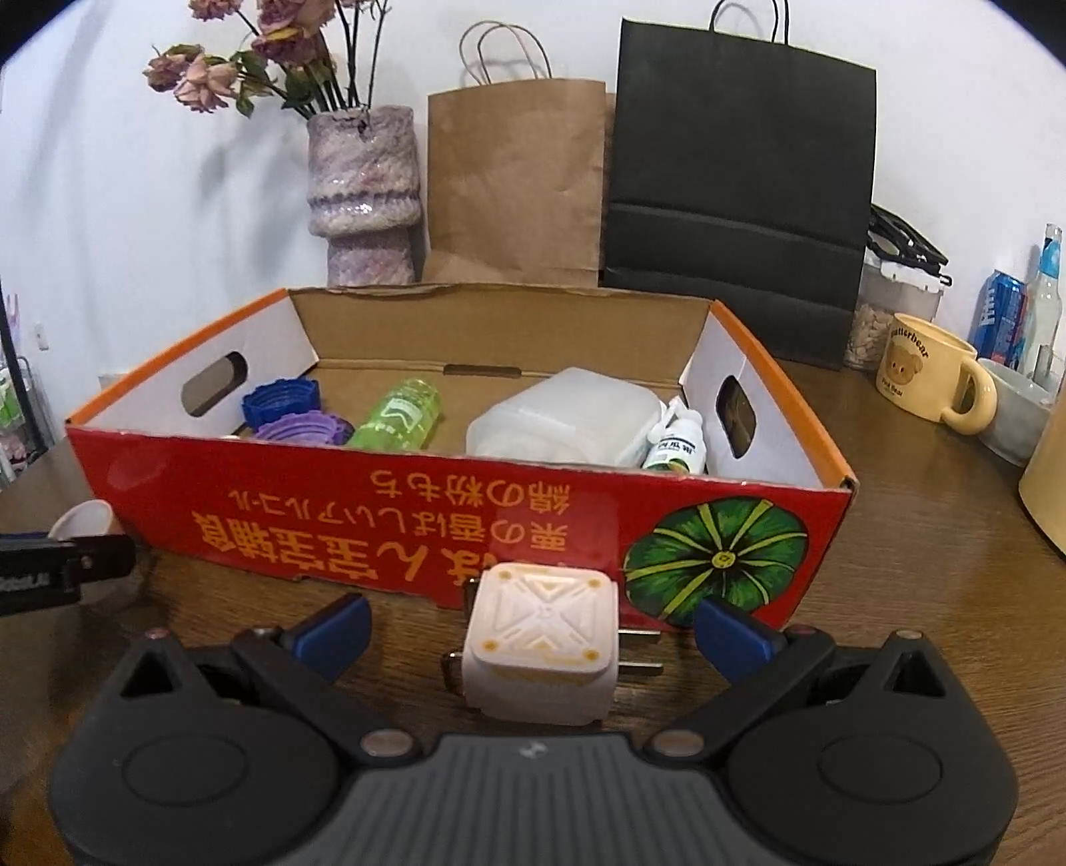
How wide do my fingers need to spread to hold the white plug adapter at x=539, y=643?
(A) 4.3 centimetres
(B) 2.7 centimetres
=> (A)
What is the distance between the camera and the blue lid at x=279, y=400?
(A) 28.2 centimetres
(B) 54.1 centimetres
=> (A)
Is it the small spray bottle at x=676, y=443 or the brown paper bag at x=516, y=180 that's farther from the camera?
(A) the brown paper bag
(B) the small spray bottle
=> (A)
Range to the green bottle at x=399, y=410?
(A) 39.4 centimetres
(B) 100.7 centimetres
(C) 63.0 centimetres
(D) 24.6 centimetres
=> (D)
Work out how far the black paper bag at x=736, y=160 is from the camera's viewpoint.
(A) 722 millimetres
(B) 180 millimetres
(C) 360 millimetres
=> (C)
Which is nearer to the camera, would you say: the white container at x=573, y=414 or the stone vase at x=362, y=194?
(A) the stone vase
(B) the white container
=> (B)
